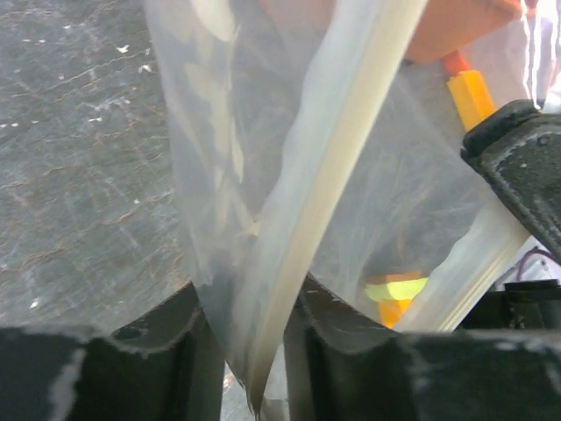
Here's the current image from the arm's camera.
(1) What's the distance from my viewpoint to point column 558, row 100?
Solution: 2.8 in
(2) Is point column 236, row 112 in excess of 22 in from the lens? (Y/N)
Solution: N
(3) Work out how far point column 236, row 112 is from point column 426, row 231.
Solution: 12.4 in
